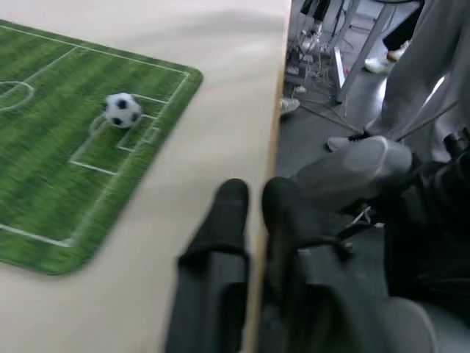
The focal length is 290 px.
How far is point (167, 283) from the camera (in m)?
0.13
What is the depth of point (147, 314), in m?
0.12
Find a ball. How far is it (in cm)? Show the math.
Pixel: (122, 110)
Edges: (105, 110), (142, 110)
Apparent size = 142 - 105 = 37 px
True size ≈ 2.4 cm
Depth = focal length * true size / apparent size = 290 * 2.4 / 37 = 18.8 cm
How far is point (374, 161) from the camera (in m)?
0.36
